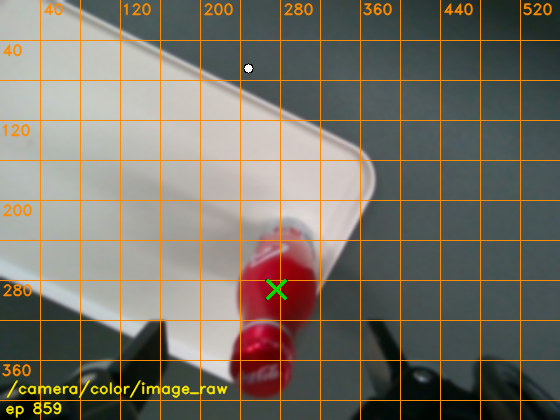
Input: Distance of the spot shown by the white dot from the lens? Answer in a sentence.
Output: The spot shown by the white dot is at a depth of 11.4 inches.
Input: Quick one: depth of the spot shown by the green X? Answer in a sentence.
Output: The depth at the spot shown by the green X is 7.5 inches.
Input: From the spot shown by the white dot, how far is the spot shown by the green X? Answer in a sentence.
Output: A string stretched from the spot shown by the white dot to the spot shown by the green X would measure 7.7 inches.
